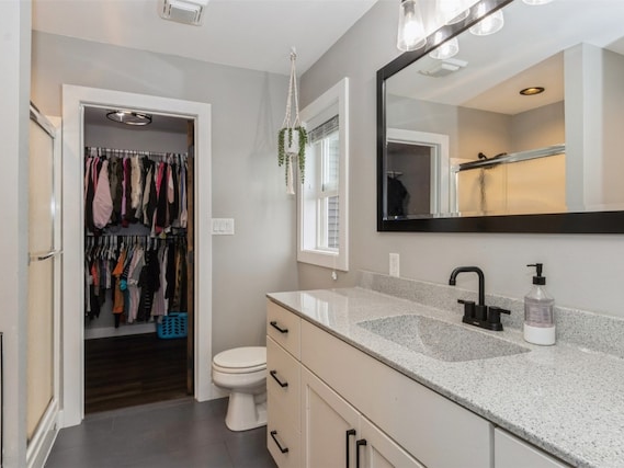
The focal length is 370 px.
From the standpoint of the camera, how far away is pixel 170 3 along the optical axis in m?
1.90

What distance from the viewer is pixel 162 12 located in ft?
6.53

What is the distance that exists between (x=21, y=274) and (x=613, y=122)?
6.76 ft

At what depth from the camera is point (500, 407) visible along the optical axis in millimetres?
689

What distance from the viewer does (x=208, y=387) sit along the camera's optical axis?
2644 millimetres

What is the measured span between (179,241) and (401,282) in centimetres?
301

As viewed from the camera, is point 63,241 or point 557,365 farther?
point 63,241

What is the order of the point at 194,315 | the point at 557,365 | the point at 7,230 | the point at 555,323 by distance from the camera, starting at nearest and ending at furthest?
1. the point at 557,365
2. the point at 555,323
3. the point at 7,230
4. the point at 194,315

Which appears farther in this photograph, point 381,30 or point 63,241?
point 63,241

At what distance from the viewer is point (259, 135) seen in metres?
2.84

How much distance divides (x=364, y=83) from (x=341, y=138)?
0.34 metres

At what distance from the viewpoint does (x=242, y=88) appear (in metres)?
2.80

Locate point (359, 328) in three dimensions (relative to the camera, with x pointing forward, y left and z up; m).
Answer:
(1.27, -0.16, -0.32)

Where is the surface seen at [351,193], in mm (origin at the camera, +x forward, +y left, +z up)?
(2216, -237, 243)

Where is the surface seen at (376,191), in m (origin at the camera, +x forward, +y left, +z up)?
(1.97, -0.35, 0.23)

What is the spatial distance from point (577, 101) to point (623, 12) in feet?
0.76

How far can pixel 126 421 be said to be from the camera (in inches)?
92.0

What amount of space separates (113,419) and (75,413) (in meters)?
0.22

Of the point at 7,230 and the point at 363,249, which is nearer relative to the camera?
the point at 7,230

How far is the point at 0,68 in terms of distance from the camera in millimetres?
1423

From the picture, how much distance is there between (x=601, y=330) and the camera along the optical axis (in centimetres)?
99

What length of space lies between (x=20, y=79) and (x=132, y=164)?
97.4 inches

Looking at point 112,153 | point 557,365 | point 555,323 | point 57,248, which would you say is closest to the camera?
point 557,365
